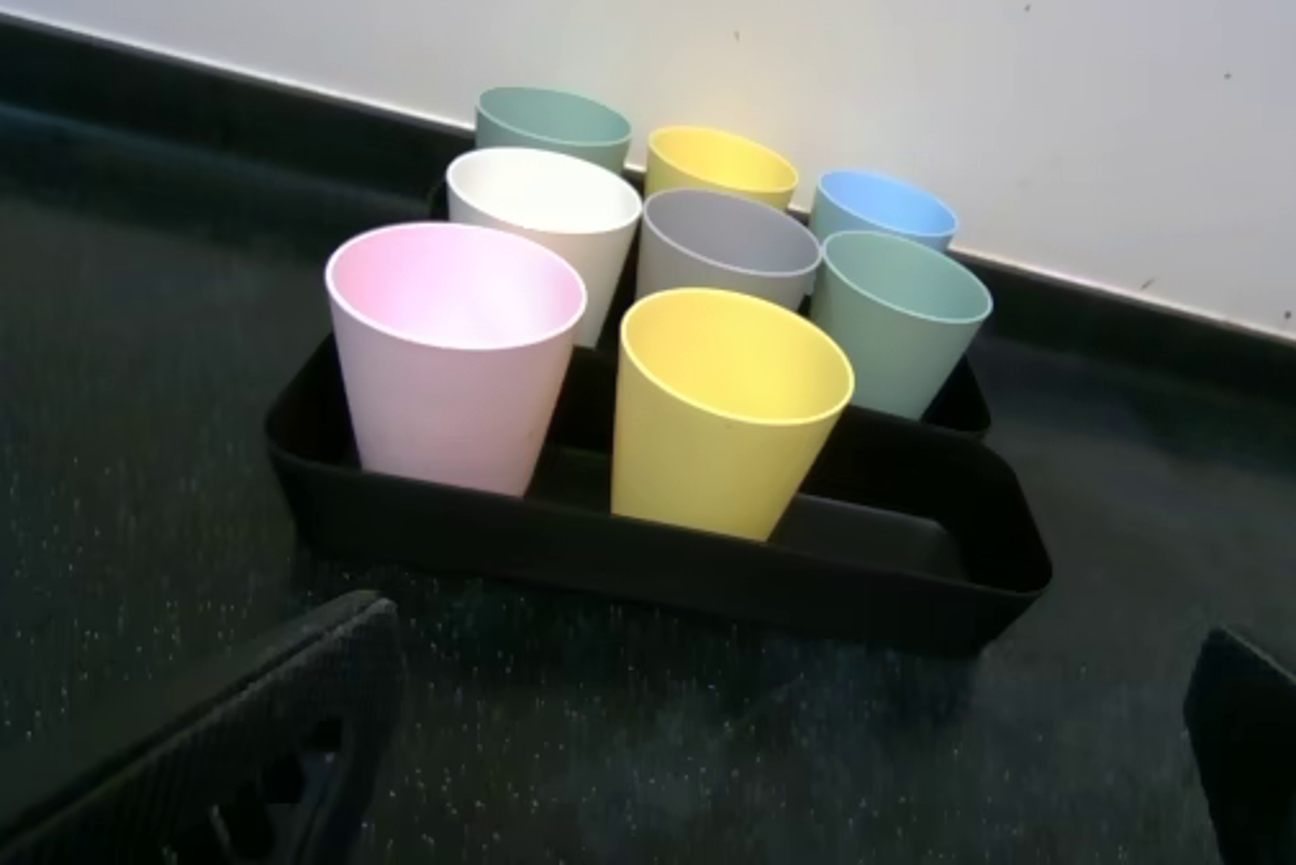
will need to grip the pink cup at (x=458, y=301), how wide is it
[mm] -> 68 millimetres
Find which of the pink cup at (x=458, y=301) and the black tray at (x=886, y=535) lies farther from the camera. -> The black tray
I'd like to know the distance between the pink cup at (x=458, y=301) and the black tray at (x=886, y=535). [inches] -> 8.1 inches
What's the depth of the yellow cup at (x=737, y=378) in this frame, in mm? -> 328 millimetres
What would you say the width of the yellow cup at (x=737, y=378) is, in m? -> 0.069 metres
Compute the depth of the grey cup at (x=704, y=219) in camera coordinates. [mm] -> 404 millimetres
